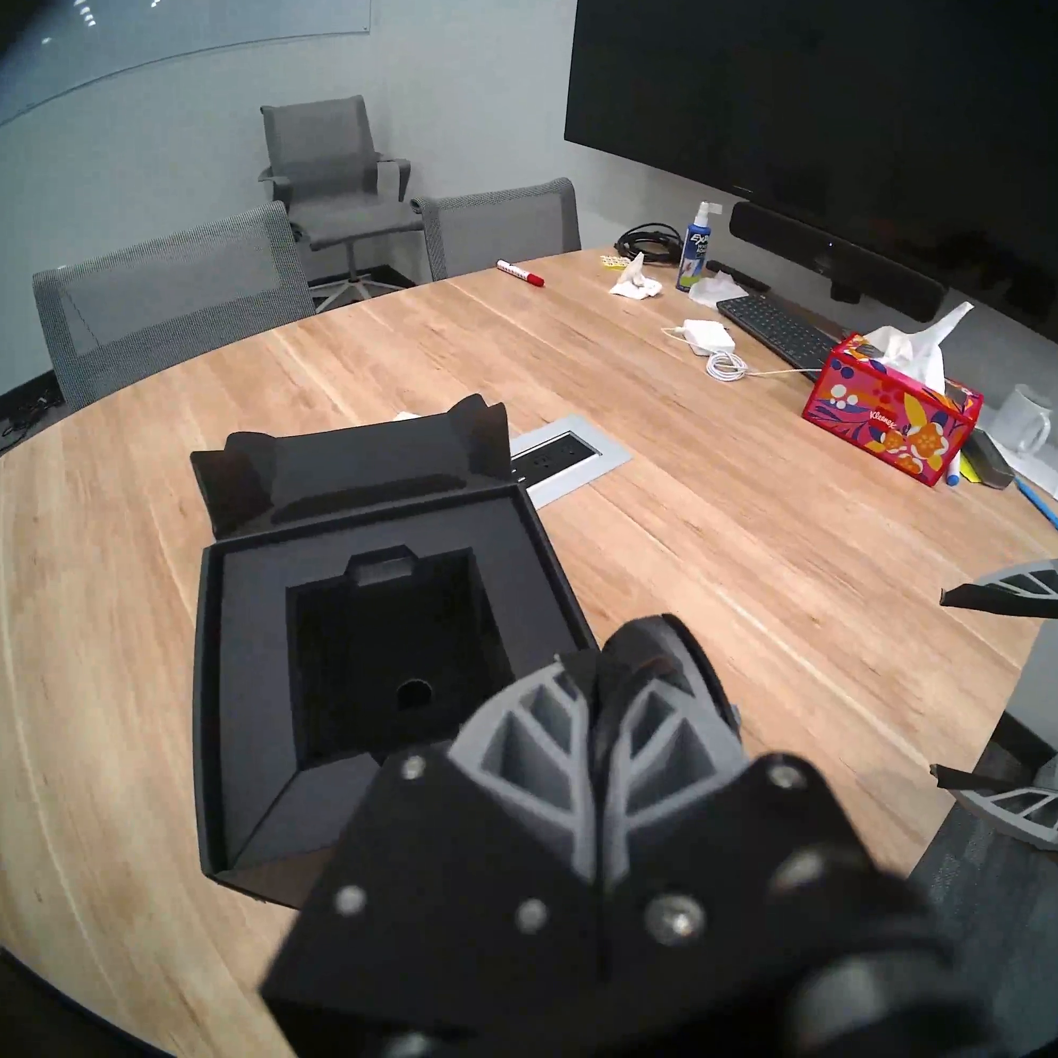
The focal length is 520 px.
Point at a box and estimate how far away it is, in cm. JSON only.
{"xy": [862, 402], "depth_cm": 74.2}
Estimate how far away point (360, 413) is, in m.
0.681
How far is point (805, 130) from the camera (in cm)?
86.7
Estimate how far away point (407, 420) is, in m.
0.670
